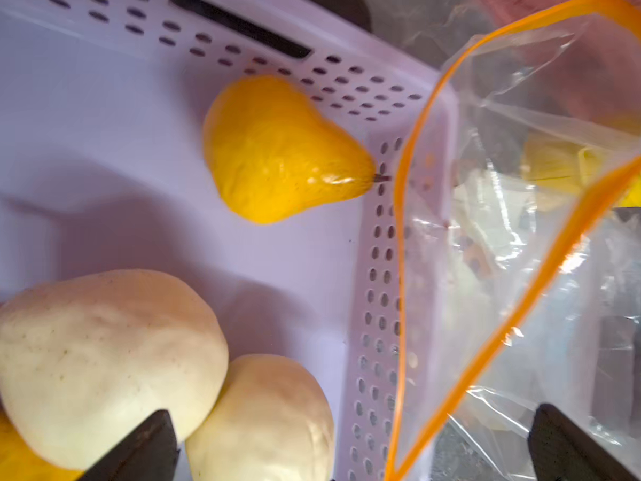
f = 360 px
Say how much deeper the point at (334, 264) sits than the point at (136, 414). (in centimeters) 11.8cm farther.
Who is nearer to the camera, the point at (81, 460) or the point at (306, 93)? The point at (81, 460) is closer to the camera.
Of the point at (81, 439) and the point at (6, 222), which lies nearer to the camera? Closer: the point at (81, 439)
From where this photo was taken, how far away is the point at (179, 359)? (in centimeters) Somewhere near 15.9cm.
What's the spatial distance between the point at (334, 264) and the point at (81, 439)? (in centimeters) Around 16.5cm.
